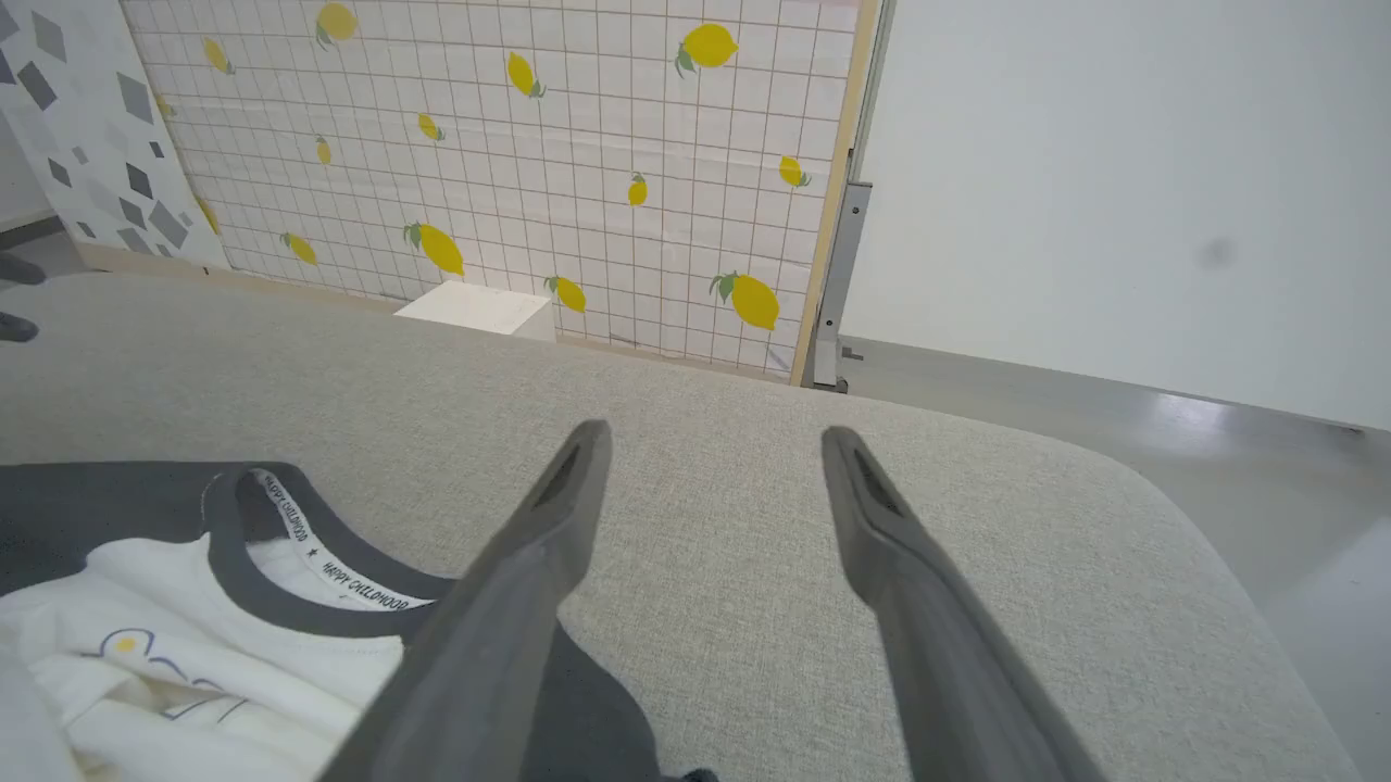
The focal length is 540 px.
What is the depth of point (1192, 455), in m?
1.026
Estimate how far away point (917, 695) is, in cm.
6.5
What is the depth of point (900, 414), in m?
0.397
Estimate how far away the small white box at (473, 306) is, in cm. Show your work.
Physical span ≈ 24.6 cm
Endpoints: (421, 297), (552, 320)
Span in the image = √((552 - 421)² + (320 - 297)²) = 133 px
Depth = focal length × physical span / span in the image = 540 × 24.6 / 133 = 99.9 cm
